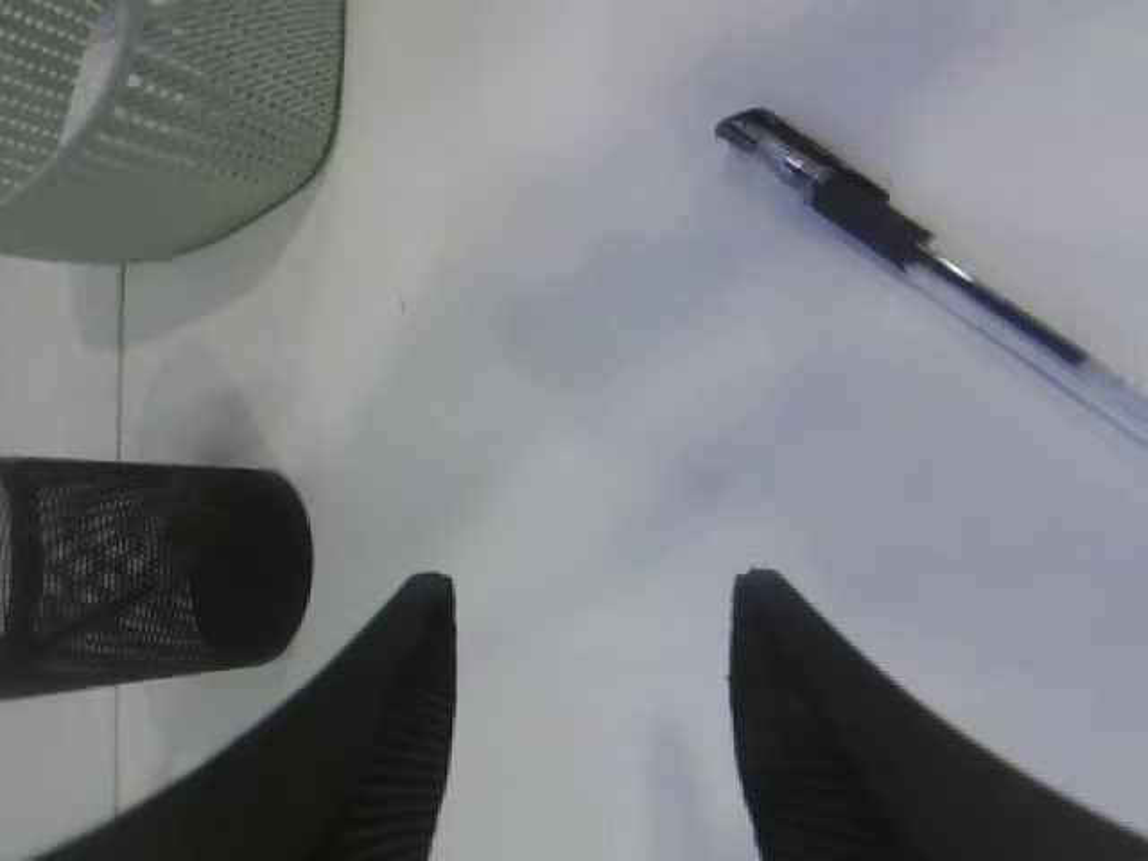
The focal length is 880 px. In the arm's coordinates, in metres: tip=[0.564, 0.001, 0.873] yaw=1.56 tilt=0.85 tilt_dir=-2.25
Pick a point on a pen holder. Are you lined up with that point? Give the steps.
Pen holder: pixel (146, 573)
Going straight down, the gripper lands at: (904, 584)
Gap right in the image ≈ -0.226 m
Gap up in the image ≈ -0.006 m
Image right, in the arm's axes = (cos(yaw), sin(yaw)) = (cos(1.56), sin(1.56)) = (0.011, 1.000)
Image up, in the arm's axes = (-sin(yaw), cos(yaw)) = (-1.000, 0.011)
Move = gap right × image right + gap up × image up = -0.226 × (0.011, 1.000) + (-0.006) × (-1.000, 0.011) = (0.004, -0.226) m
Target = tip + move = (0.564, 0.001) + (0.004, -0.226) = (0.568, -0.225) m
Distance to move = √(0.004² + (-0.226)²) = 0.226 m
Lined up (within 0.02 m)? 0.226 ≥ 0.02, so no
